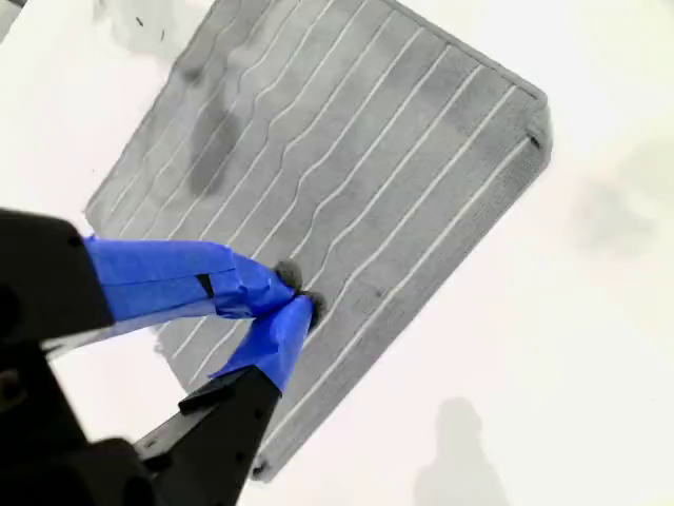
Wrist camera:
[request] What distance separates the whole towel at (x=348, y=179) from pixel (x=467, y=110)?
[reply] Roughly 8.4 cm in a straight line.
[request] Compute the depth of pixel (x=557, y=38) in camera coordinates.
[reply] Estimated at 25.6 cm.
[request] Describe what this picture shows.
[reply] A gripper with blue-wrapped fingers reaches over a grey cloth with pale stripes lying on a white surface.
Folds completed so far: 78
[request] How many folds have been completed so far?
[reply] So far, 78 folds have been completed.
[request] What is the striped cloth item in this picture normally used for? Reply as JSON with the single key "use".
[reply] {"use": "wiping or drying things"}
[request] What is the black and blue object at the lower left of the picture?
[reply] It is a robot gripper with blue covering on its fingers.
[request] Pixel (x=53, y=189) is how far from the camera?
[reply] Somewhere near 43.8 cm.
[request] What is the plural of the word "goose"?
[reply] Geese
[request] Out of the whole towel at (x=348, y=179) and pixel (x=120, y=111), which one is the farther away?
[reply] Pixel (x=120, y=111).
